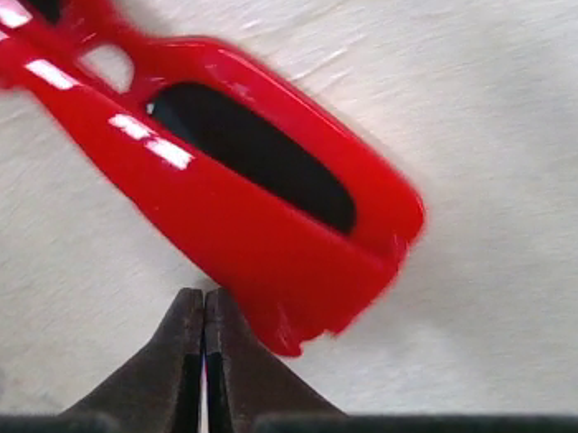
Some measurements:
depth from camera for the surface at [243, 118]
Say it as you would aloud.
=> one hundred thirty-four millimetres
How far away does the surface at [341, 321] sit from the point where this was shot? Say it as you would aloud.
=> one hundred forty-one millimetres
Please determine how far apart the surface at [266, 205] and the surface at [179, 392] are. Say it as you would aloud.
=> fifty-five millimetres
Let me know the depth of the surface at [266, 205]. Say it as you would aloud.
=> one hundred thirty-three millimetres
